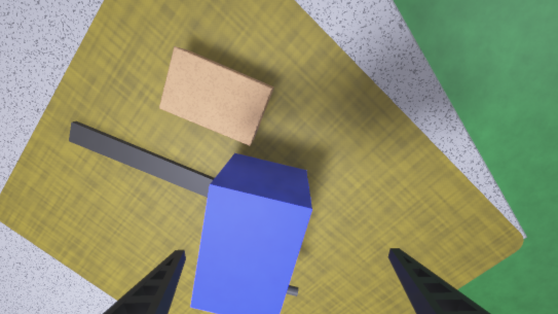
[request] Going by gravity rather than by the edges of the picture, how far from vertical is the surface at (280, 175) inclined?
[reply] 0°
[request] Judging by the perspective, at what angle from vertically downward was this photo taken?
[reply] 16°
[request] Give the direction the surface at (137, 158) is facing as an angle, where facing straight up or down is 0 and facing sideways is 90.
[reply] 0°
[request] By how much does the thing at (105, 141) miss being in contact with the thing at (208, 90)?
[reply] 5.8 cm
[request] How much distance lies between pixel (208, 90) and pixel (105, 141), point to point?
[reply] 13.7 cm
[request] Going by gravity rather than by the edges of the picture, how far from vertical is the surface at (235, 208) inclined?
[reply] 90°
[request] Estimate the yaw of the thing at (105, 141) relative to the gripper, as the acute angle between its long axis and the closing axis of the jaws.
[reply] 23°
